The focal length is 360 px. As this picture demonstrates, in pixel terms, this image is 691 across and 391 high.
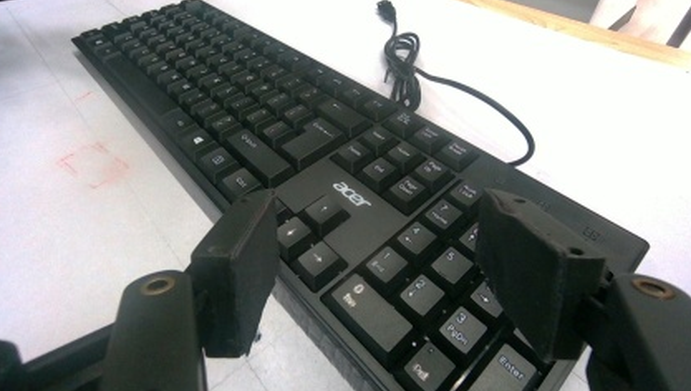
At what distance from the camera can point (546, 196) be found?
177 millimetres

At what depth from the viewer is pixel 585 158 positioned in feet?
0.748

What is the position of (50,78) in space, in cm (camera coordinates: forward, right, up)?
(30.1, -24.9, 9.9)

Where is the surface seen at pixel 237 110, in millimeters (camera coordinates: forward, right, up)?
(227, -68, 54)

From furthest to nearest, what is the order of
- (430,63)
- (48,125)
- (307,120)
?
1. (430,63)
2. (48,125)
3. (307,120)

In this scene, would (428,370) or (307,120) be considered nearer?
(428,370)

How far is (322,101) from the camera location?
0.770ft

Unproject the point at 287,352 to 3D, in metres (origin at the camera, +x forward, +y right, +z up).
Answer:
(0.146, -0.024, -0.064)

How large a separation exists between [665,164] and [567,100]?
80mm

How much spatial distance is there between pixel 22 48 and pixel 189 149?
0.279m

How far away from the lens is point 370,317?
137 mm

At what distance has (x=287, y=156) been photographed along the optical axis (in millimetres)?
200

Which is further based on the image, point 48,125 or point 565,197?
point 48,125

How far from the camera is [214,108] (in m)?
0.230

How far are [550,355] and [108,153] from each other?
0.262 metres

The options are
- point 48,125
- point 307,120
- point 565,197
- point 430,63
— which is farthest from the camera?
point 430,63

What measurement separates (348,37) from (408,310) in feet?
0.946

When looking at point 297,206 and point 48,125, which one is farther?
point 48,125

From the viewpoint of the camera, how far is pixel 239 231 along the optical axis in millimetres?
79

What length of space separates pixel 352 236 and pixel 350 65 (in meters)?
0.194

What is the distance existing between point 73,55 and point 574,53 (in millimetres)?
461

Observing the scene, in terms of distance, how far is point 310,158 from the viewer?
19.8cm

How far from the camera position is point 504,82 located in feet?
0.954
